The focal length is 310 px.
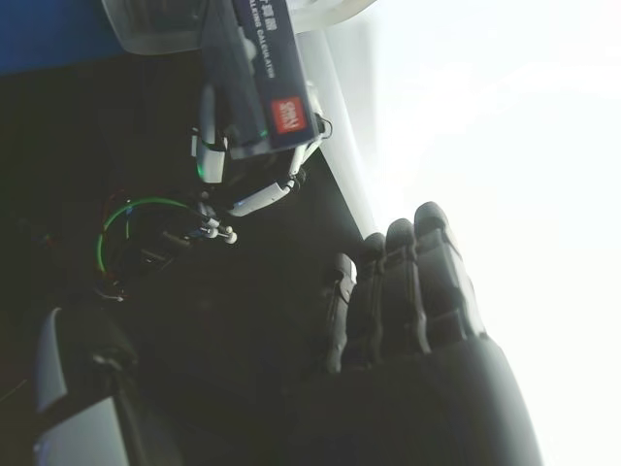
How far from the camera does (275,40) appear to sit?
0.20 meters

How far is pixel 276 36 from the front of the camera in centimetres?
20.3

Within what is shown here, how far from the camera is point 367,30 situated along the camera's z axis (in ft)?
1.15

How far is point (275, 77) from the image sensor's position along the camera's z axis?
0.693 feet
